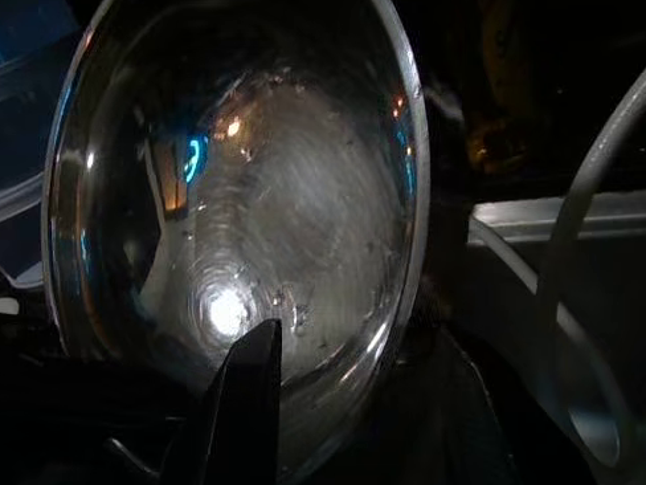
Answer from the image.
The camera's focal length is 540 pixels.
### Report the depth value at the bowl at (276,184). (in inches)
7.0 inches

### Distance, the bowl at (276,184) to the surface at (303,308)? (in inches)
1.7 inches

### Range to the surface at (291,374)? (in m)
0.159 meters

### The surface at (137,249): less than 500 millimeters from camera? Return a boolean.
true

